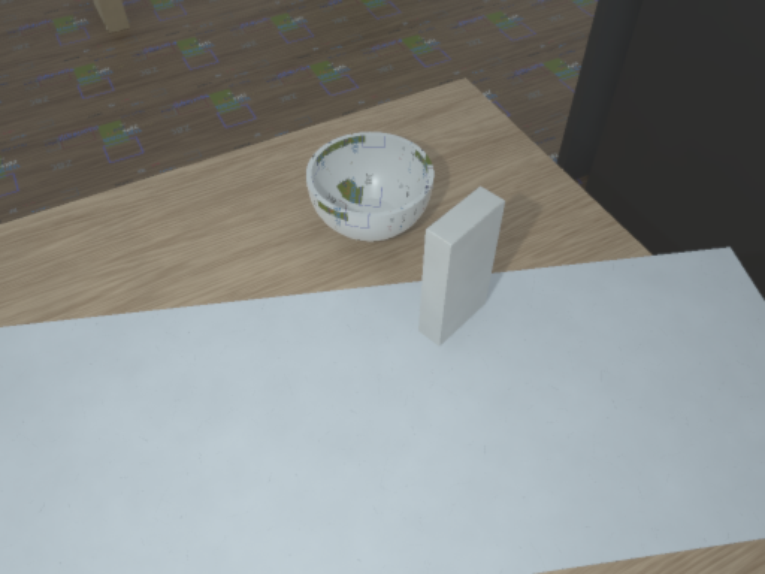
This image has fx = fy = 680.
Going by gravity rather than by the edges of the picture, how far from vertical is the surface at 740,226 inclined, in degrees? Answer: 0
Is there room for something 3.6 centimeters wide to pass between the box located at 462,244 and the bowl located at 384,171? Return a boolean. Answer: True
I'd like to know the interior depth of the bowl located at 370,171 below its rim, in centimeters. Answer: 6.0
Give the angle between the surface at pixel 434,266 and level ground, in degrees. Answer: 90
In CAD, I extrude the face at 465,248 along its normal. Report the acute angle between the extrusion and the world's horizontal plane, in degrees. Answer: 0
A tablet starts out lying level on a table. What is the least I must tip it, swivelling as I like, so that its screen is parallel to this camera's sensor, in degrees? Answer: 40
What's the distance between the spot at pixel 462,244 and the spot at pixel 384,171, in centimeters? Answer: 22.0
